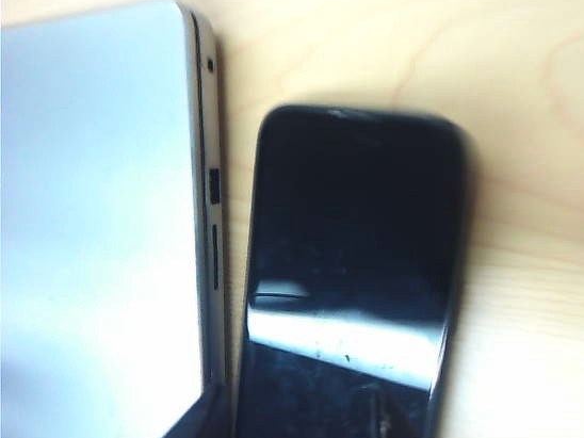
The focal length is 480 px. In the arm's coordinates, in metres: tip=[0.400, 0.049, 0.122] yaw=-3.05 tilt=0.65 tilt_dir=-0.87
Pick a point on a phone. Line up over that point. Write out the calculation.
Phone: pixel (360, 191)
Going straight down, the gripper lands at: (403, 324)
Error right in the picture: about -0.014 m
Error up in the picture: about 0.042 m
Picture right, in the arm's axes = (cos(yaw), sin(yaw)) = (cos(-3.05), sin(-3.05)) = (-0.996, -0.091)
Picture up, in the arm's axes = (-sin(yaw), cos(yaw)) = (0.091, -0.996)
Move = error right * picture right + error up * picture up = -0.014 * (-0.996, -0.091) + 0.042 * (0.091, -0.996) = (0.018, -0.041) m
Goal = tip + move = (0.400, 0.049) + (0.018, -0.041) = (0.418, 0.008) m
Length of the move = sqrt(0.018^2 + (-0.041)^2) = 0.045 m
Lined up to begin with (within 0.02 m)? 0.045 >= 0.02, so no
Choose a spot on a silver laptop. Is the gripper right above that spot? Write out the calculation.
Silver laptop: pixel (114, 299)
Going straight down, the gripper lands at: (403, 324)
Error right in the picture: about -0.125 m
Error up in the picture: about -0.004 m
Picture right, in the arm's axes = (cos(yaw), sin(yaw)) = (cos(-3.05), sin(-3.05)) = (-0.996, -0.091)
Picture up, in the arm's axes = (-sin(yaw), cos(yaw)) = (0.091, -0.996)
Move = error right * picture right + error up * picture up = -0.125 * (-0.996, -0.091) + (-0.004) * (0.091, -0.996) = (0.124, 0.015) m
Goal = tip + move = (0.400, 0.049) + (0.124, 0.015) = (0.524, 0.064) m
Length of the move = sqrt(0.124^2 + 0.015^2) = 0.125 m
Lined up (within 0.02 m)? 0.125 >= 0.02, so no
